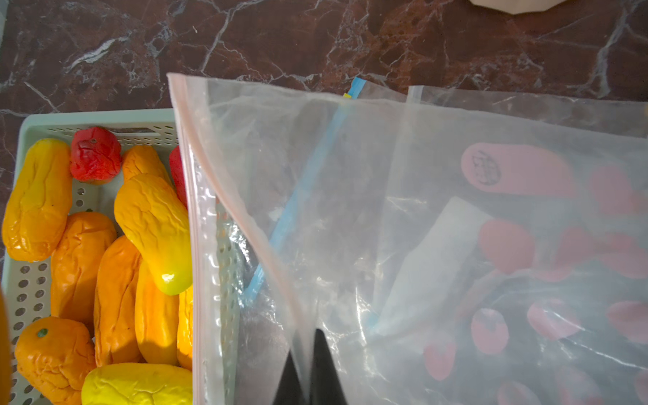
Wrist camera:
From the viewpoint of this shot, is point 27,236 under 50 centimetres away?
yes
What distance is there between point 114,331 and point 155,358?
About 5.4 centimetres, straight-line.
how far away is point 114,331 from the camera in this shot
I'd estimate 24.6 centimetres.
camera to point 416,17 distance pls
26.3 centimetres, roughly.
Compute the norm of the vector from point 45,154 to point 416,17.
I get 42.3 centimetres.
